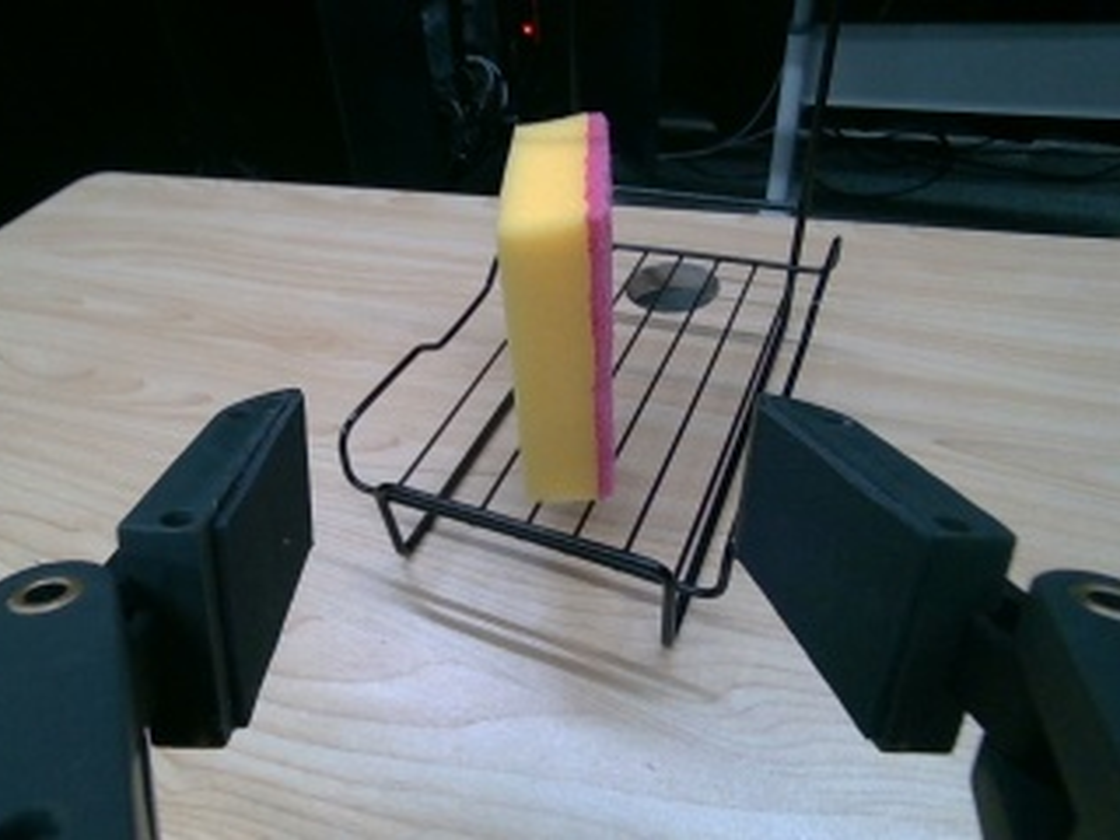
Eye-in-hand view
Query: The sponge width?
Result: 3.0 cm.
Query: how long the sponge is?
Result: 12.5 cm.
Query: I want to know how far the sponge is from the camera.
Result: 21.0 cm.
